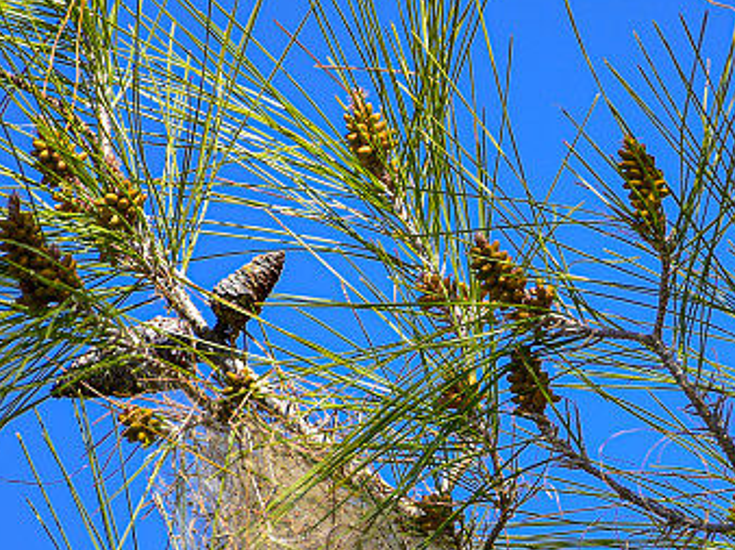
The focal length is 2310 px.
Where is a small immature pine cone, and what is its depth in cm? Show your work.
Location: (35, 259)
Endpoints: (7, 196), (57, 303)
Size in the image = √((57 − 7)² + (303 − 196)²) = 118 px
True size ≈ 4.3 cm
Depth = focal length × true size ÷ size in the image = 2310 × 4.3 ÷ 118 = 84.2 cm
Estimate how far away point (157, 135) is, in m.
0.88
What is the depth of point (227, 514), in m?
0.88
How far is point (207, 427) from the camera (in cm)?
87.7
